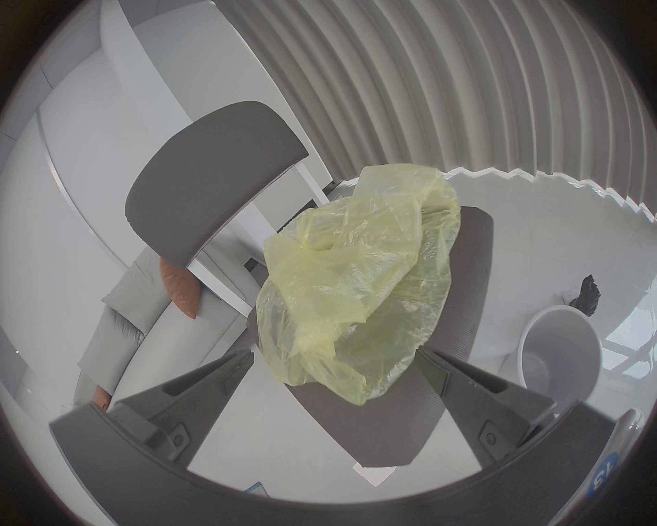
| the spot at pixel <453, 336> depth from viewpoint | 15.2cm |
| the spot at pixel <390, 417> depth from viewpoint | 13.1cm |
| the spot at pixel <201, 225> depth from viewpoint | 28.7cm |
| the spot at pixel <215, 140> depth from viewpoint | 27.6cm |
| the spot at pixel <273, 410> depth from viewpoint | 59.8cm |
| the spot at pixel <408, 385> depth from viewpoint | 14.3cm |
